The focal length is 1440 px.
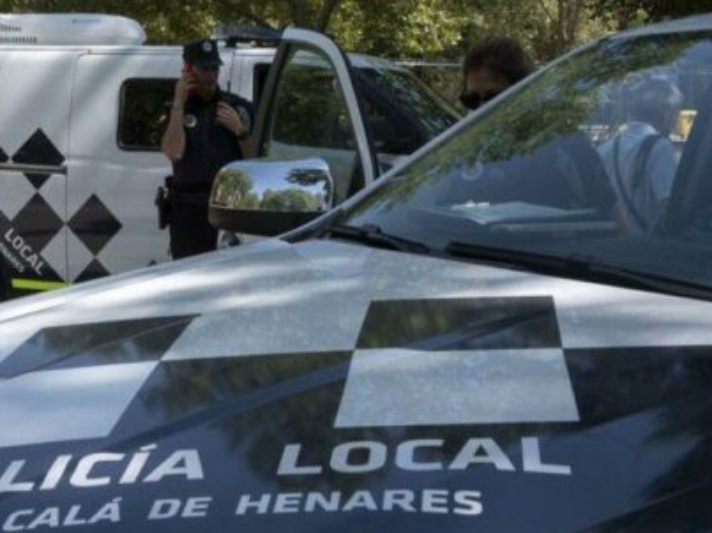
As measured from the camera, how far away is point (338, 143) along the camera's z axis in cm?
699

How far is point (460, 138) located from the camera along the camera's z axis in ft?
11.0

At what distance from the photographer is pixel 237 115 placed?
6.80m

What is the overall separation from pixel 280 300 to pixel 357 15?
58.8 ft

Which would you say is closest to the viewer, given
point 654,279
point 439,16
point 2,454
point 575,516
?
point 575,516

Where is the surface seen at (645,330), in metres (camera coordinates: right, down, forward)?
(0.41, 0.09, 2.09)

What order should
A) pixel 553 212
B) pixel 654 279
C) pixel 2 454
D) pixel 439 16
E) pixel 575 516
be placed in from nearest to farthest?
1. pixel 575 516
2. pixel 2 454
3. pixel 654 279
4. pixel 553 212
5. pixel 439 16

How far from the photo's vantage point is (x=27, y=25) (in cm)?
986

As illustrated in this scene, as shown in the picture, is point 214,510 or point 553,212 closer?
point 214,510

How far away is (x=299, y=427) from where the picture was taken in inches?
70.0

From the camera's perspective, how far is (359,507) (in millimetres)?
1539

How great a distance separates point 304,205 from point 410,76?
17.5 ft

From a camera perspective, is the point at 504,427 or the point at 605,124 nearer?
the point at 504,427

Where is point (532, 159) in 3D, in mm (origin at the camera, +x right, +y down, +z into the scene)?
(379, -231, 3152)

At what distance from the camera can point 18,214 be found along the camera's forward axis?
9313mm

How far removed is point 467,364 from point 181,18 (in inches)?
652

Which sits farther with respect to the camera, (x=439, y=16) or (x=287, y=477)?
(x=439, y=16)

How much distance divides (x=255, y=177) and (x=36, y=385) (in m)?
1.51

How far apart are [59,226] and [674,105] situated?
21.8 feet

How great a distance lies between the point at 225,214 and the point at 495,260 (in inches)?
40.6

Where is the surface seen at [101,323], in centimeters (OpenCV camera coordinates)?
(-43, 10, 239)

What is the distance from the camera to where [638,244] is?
2.71 metres

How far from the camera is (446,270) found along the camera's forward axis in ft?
8.46
